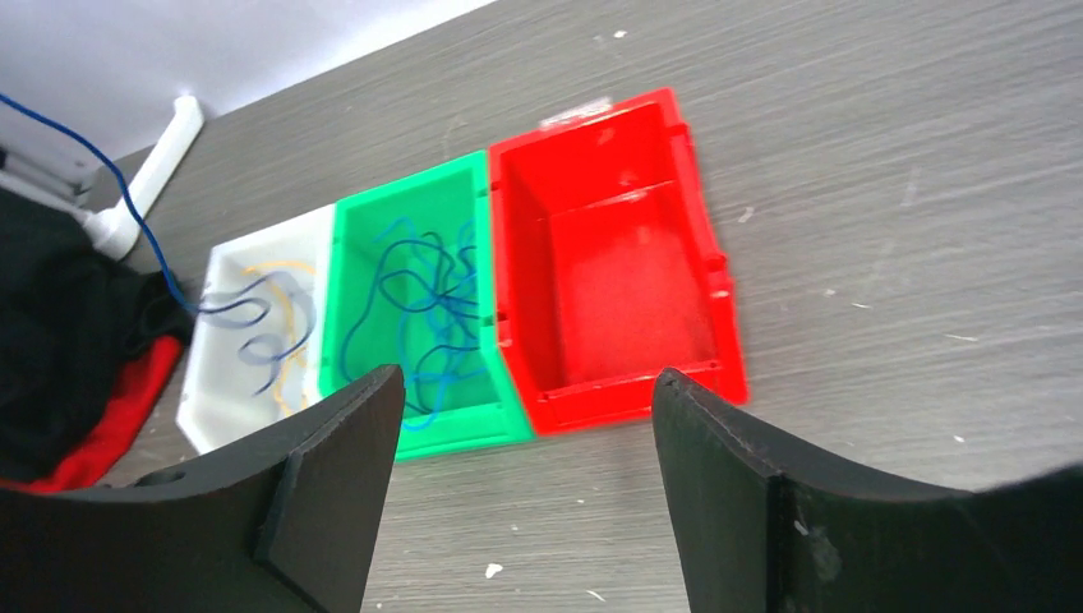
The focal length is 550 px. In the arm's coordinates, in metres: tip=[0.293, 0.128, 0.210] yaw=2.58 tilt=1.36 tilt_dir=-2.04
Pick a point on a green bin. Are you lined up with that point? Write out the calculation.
Green bin: at (448, 428)
Where the gripper would land if lowered straight down: (667, 488)
Error right in the image ≈ -0.119 m
Error up in the image ≈ 0.036 m
Image right, in the arm's axes = (cos(yaw), sin(yaw)) = (cos(2.58), sin(2.58)) = (-0.846, 0.533)
Image up, in the arm's axes = (-sin(yaw), cos(yaw)) = (-0.533, -0.846)
Move = error right × image right + error up × image up = -0.119 × (-0.846, 0.533) + 0.036 × (-0.533, -0.846) = (0.081, -0.094) m
New position = tip + move = (0.293, 0.128) + (0.081, -0.094) = (0.374, 0.034) m
Length of the move = √(0.081² + (-0.094)²) = 0.124 m
Lined up (within 0.02 m)? 0.124 ≥ 0.02, so no
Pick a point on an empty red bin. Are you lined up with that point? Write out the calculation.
Empty red bin: at (614, 268)
Where the gripper would land if lowered straight down: (667, 488)
Error right in the image ≈ -0.017 m
Error up in the image ≈ 0.144 m
Image right, in the arm's axes = (cos(yaw), sin(yaw)) = (cos(2.58), sin(2.58)) = (-0.846, 0.533)
Image up, in the arm's axes = (-sin(yaw), cos(yaw)) = (-0.533, -0.846)
Move = error right × image right + error up × image up = -0.017 × (-0.846, 0.533) + 0.144 × (-0.533, -0.846) = (-0.062, -0.131) m
New position = tip + move = (0.293, 0.128) + (-0.062, -0.131) = (0.231, -0.003) m
Length of the move = √((-0.062)² + (-0.131)²) = 0.145 m
Lined up (within 0.02 m)? 0.145 ≥ 0.02, so no
